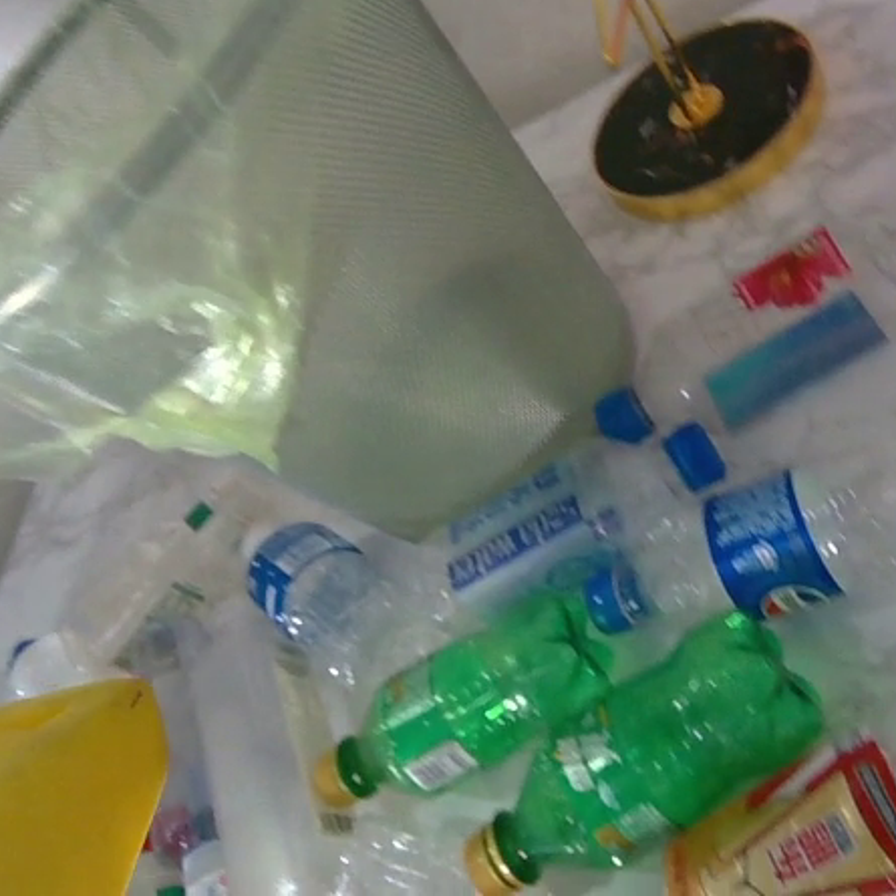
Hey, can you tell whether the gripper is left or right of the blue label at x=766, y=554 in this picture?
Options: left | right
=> left
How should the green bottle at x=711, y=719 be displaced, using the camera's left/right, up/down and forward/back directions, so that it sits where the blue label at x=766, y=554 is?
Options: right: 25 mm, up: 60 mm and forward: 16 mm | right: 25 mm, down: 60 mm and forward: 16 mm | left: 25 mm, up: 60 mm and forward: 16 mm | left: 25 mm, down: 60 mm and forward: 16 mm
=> right: 25 mm, up: 60 mm and forward: 16 mm
